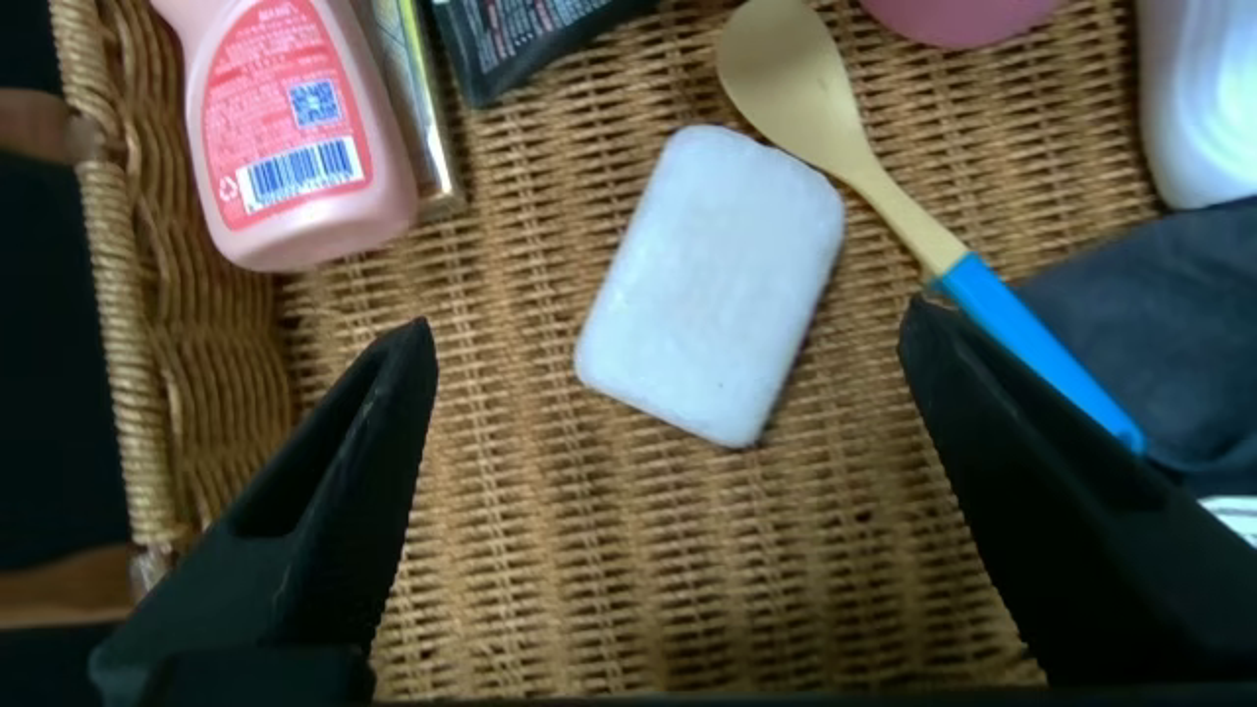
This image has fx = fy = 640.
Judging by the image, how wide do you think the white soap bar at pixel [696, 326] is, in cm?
Just about 6 centimeters.

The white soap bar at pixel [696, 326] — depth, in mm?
I'd estimate 178 millimeters.

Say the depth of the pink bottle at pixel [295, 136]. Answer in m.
It's 0.16 meters away.

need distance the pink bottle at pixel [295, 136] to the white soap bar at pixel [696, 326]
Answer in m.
Around 0.11 meters.

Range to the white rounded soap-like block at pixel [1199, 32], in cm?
Roughly 18 centimeters.

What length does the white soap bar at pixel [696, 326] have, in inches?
Approximately 3 inches.

